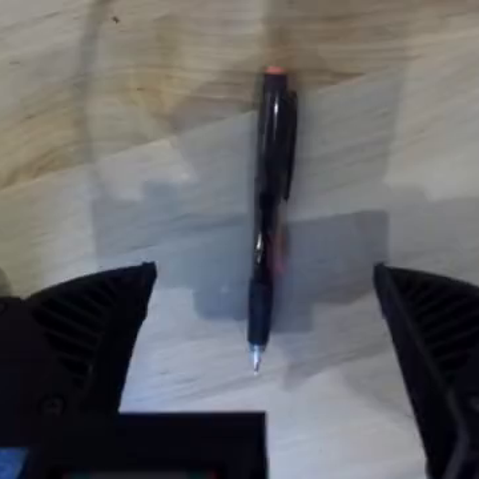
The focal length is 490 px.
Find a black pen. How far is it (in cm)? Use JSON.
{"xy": [270, 218], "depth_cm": 21.9}
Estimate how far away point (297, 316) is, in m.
0.24
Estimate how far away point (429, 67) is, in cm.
20.4
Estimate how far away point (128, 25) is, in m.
0.20
